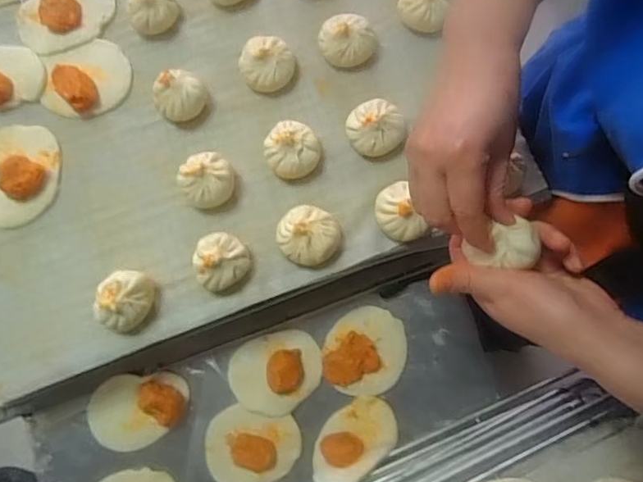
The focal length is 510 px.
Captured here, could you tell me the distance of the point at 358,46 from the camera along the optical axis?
20.32 inches

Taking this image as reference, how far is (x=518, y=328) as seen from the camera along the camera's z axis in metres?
0.36

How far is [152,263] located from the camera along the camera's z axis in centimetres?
52.2

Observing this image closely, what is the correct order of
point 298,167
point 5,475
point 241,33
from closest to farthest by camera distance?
point 298,167
point 241,33
point 5,475

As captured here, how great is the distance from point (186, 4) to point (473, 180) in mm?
428

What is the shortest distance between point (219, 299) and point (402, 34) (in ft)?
1.14

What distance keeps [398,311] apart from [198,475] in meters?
0.28

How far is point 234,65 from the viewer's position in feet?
1.83

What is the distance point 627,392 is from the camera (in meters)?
0.33

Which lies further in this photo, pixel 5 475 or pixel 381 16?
pixel 5 475

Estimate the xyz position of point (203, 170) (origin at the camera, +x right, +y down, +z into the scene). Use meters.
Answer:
(-0.114, -0.071, 0.495)

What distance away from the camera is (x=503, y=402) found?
57.1 cm

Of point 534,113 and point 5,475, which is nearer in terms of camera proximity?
point 534,113

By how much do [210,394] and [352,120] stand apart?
0.35 metres

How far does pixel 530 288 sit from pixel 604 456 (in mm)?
248

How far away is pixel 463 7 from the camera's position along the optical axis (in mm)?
329

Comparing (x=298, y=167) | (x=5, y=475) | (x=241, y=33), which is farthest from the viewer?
(x=5, y=475)

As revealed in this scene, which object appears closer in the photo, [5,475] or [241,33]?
[241,33]

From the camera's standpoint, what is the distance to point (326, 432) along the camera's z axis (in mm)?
584

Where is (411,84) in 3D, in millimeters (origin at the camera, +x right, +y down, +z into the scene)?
(98, -173, 534)

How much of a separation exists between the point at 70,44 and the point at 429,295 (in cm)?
49.4

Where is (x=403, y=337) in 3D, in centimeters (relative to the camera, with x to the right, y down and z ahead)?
(9.6, 10.7, 60.2)

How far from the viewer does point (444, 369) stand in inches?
23.72
